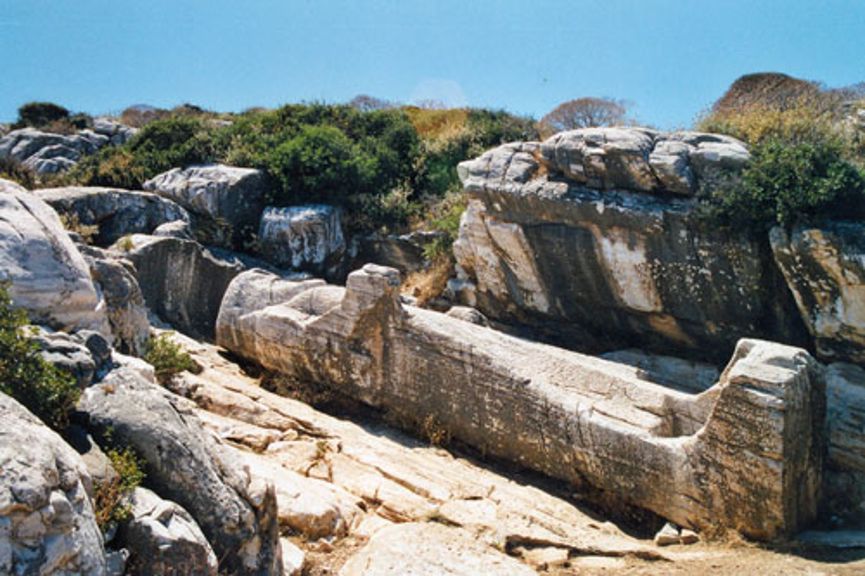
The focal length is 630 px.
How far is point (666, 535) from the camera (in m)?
6.664
